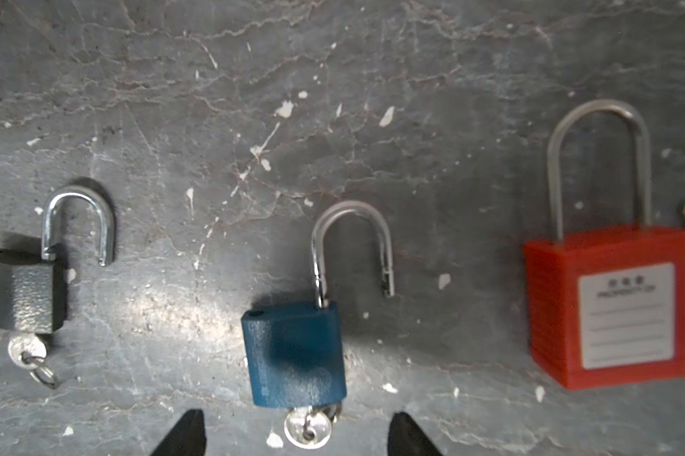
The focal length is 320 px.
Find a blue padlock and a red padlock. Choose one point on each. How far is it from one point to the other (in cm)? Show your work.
Blue padlock: at (293, 344), depth: about 12.0 cm
Red padlock: at (611, 279), depth: about 10.1 cm
Gap in the image plane: about 10.3 cm
Depth gap = 12.0 - 10.1 = 1.9 cm
Total distance = sqrt(gap in the image plane^2 + depth gap^2) = sqrt(10.3^2 + 1.9^2) = 10.5 cm
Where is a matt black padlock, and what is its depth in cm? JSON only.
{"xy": [21, 279], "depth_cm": 12.8}
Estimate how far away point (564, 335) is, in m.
0.106
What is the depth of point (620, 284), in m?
0.101
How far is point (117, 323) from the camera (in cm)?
14.0
